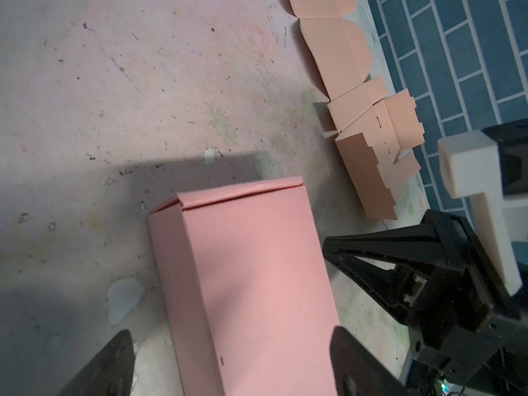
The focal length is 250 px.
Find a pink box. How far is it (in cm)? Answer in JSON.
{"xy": [248, 293], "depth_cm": 12.7}
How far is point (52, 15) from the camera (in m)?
0.132
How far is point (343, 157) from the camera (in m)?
0.292
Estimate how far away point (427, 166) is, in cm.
58.7
